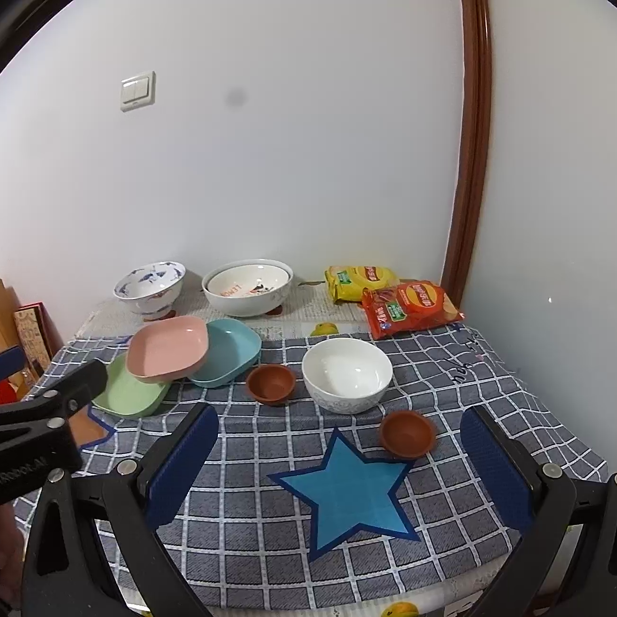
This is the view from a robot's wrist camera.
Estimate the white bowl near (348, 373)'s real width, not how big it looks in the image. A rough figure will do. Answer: My estimate is 0.12 meters.
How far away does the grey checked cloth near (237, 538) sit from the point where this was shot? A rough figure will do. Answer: 0.23 meters, roughly.
